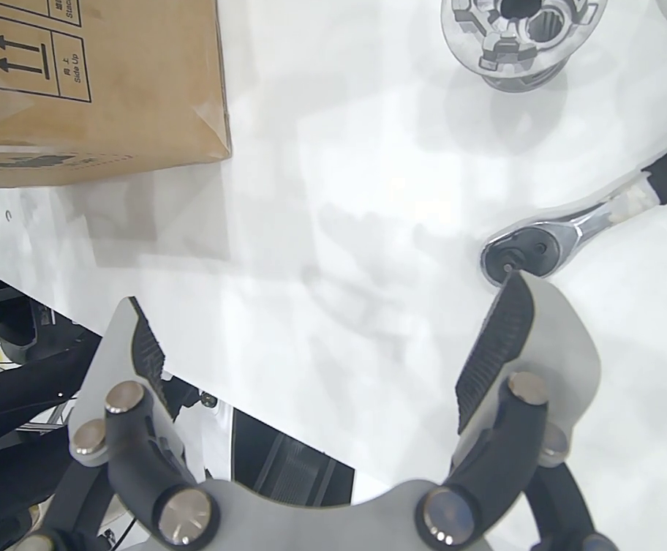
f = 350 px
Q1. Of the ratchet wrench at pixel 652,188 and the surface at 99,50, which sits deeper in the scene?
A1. surface at 99,50

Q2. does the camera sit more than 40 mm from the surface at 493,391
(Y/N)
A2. Y

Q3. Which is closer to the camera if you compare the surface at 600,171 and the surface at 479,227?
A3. surface at 600,171

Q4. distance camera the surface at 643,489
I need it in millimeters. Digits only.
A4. 189

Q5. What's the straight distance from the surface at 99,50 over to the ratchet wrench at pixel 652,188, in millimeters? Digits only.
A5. 284

